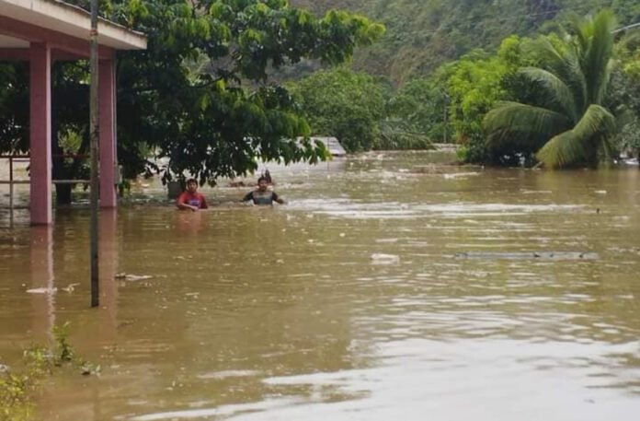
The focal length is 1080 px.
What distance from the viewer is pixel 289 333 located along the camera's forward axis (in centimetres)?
784

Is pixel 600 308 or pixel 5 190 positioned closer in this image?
pixel 600 308

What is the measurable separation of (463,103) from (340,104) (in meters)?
11.6

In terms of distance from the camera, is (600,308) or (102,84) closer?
(600,308)

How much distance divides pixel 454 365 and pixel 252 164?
54.2ft

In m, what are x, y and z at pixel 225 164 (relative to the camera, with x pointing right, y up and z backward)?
(-2.01, 0.98, -23.08)

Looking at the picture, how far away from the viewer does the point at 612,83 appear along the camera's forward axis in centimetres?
4391

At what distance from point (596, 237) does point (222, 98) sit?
9.84 meters

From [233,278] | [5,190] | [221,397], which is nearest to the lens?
[221,397]

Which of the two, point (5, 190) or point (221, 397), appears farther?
point (5, 190)

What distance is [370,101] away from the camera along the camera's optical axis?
61625mm

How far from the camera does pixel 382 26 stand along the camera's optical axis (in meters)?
22.4

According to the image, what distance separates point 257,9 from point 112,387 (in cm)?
1631

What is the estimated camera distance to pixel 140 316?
8.52 meters

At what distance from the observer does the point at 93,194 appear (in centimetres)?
863

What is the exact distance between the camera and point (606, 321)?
8273 millimetres

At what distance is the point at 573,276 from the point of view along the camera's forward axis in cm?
1070

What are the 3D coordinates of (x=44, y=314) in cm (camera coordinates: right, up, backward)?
(-220, -83, -863)

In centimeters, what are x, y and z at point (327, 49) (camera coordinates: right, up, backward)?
(16, 331, -2222)

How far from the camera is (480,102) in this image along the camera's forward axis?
48.1 metres

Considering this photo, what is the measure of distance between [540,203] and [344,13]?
5553 mm

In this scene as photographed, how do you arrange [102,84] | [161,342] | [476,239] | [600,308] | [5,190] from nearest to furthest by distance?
[161,342] < [600,308] < [476,239] < [102,84] < [5,190]

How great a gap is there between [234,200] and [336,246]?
9989 mm
